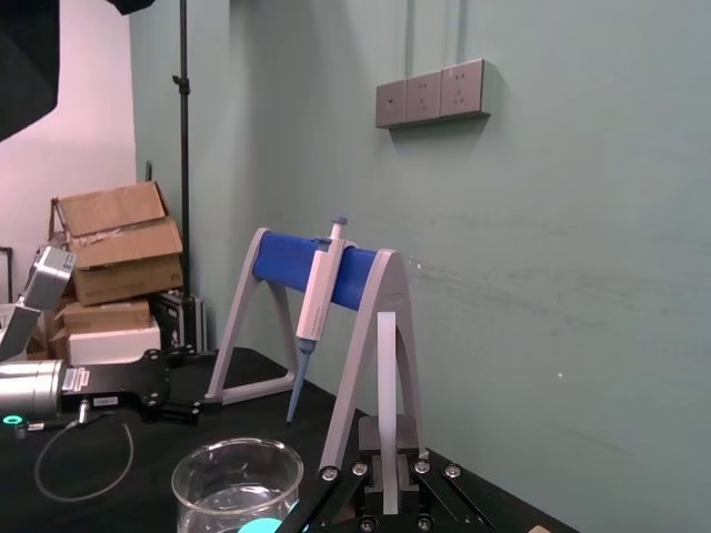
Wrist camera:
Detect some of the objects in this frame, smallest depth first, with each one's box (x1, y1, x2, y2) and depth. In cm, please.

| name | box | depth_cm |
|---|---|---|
| clear glass beaker | [171, 438, 303, 533] | 35.7 |
| pipette | [287, 218, 347, 423] | 49.7 |
| wall power socket | [375, 59, 497, 129] | 76.1 |
| cardboard box | [58, 300, 151, 335] | 161.4 |
| white box | [69, 319, 160, 366] | 165.0 |
| cardboard box | [50, 182, 182, 305] | 171.1 |

